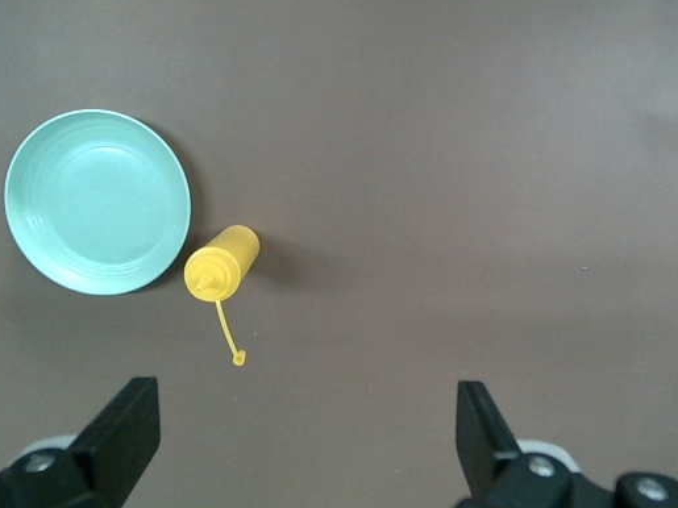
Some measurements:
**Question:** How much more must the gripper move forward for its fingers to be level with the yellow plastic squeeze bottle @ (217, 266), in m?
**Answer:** About 0.263 m along the axis.

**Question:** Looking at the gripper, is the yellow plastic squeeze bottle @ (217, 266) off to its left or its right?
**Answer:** Easy: left.

